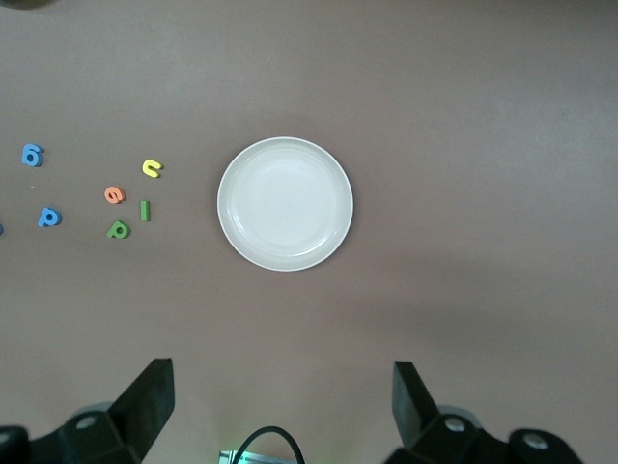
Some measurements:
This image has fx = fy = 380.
**Question:** Is the target, the beige plate seen at (285,202), left or right of where the fingers are?
**Answer:** The beige plate seen at (285,202)? left.

**Question:** Would moving the gripper 30 centimeters in its pointing direction leave it still before the beige plate seen at (285,202)? Reply YES or NO.
**Answer:** YES

**Question:** For the beige plate seen at (285,202), give the up-or-down offset from the gripper's boresight in the wrist image. Use centimeters. Roughly is fine.
**Answer:** Just 6 centimeters up.

